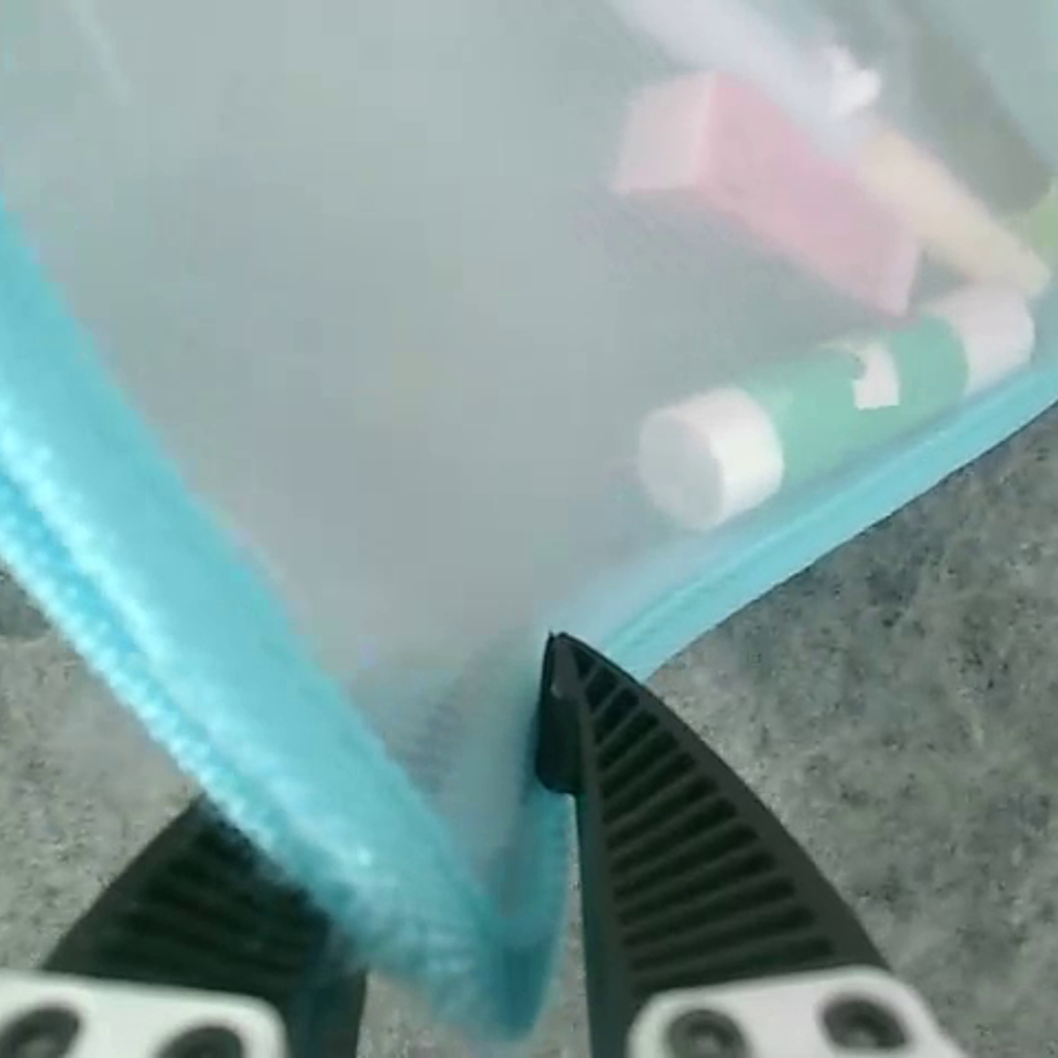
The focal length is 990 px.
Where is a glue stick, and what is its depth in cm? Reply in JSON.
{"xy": [832, 397], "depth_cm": 17.6}
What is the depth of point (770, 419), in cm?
17.4
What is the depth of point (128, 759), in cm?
19.3
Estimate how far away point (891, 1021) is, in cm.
6.8
